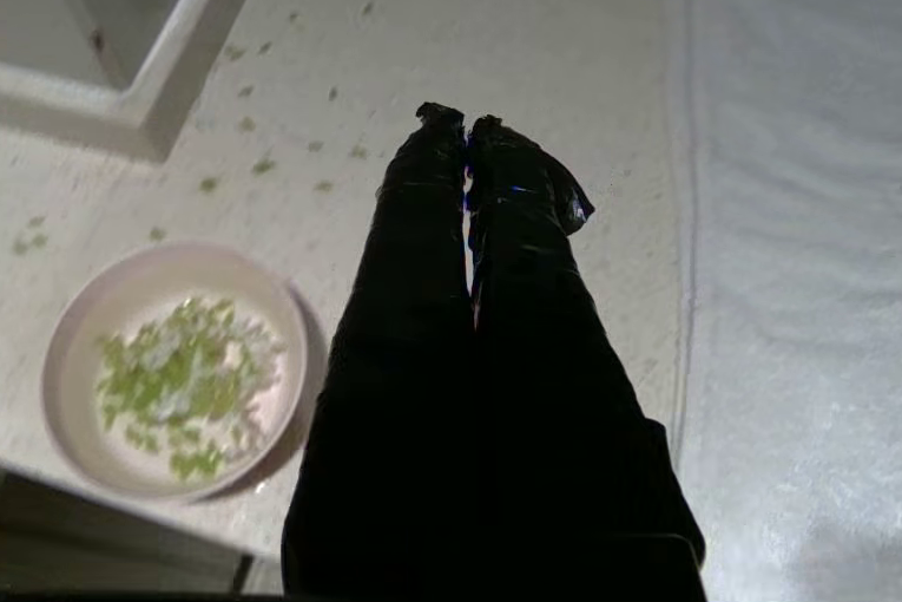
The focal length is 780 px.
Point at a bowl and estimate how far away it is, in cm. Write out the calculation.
Location: (172, 273)
Edge pixels: (126, 493), (224, 248)
Size in pixels = √((224 − 126)² + (493 − 248)²) = 264 px
Actual size ≈ 12.5 cm
Distance = focal length × actual size / size in pixels = 780 × 12.5 / 264 = 36.9 cm
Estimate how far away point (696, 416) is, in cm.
37.0
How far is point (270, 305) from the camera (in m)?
0.399
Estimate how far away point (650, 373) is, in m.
0.382
